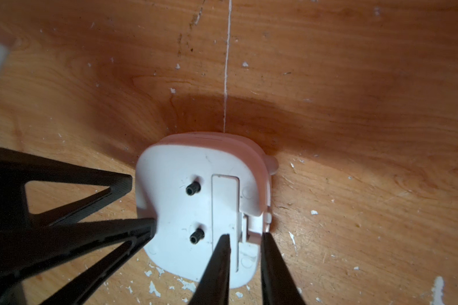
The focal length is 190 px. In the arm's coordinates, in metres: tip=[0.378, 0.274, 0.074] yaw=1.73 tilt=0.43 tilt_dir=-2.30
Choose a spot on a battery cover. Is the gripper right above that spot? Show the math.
Battery cover: pixel (225, 205)
Where the gripper would land: (258, 218)
Gap right in the picture: about -0.020 m
Gap up in the picture: about 0.006 m
Picture right, in the arm's axes = (cos(yaw), sin(yaw)) = (cos(1.73), sin(1.73)) = (-0.159, 0.987)
Picture up, in the arm's axes = (-sin(yaw), cos(yaw)) = (-0.987, -0.159)
Move = gap right * picture right + gap up * picture up = -0.020 * (-0.159, 0.987) + 0.006 * (-0.987, -0.159) = (-0.003, -0.021) m
New position = tip + move = (0.378, 0.274) + (-0.003, -0.021) = (0.375, 0.253) m
Length of the move = sqrt((-0.003)^2 + (-0.021)^2) = 0.021 m
Lined up (within 0.02 m)? 0.021 >= 0.02, so no
